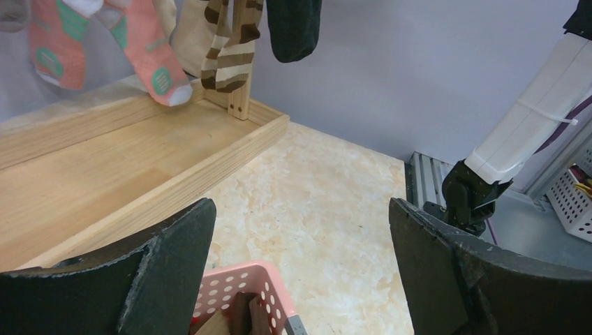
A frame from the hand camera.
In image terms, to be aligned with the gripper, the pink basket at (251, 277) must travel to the right.
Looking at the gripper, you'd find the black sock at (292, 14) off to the left in this shot.
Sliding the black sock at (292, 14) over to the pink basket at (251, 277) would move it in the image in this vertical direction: down.
